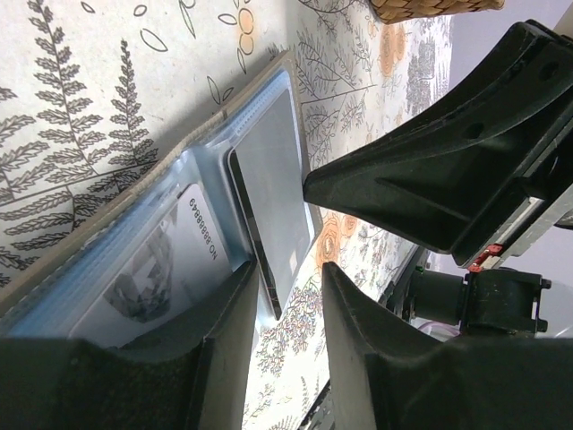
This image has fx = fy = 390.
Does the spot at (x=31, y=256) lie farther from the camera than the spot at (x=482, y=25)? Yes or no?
No.
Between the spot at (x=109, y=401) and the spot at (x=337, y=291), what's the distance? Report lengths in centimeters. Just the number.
7.7
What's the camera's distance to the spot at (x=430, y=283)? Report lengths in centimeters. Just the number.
47.2
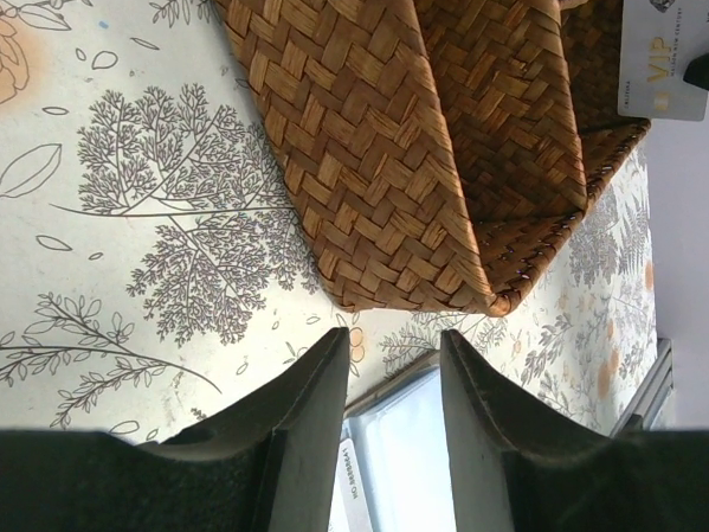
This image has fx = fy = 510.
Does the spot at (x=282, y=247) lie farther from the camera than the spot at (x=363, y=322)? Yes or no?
No.
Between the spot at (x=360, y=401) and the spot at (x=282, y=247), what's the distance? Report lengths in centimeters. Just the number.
8.3
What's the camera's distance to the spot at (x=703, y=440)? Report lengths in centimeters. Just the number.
3.1
